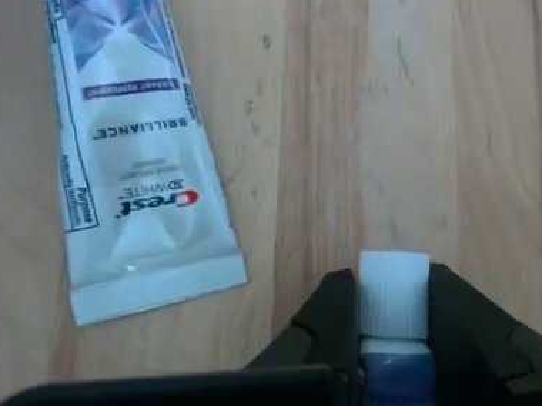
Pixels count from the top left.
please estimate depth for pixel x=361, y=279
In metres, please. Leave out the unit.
0.093
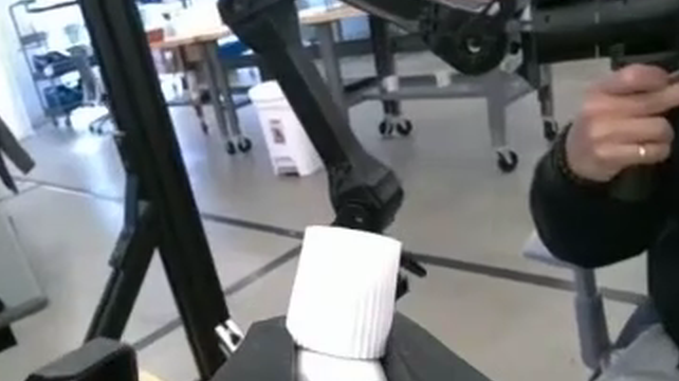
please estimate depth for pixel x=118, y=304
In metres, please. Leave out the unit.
0.474
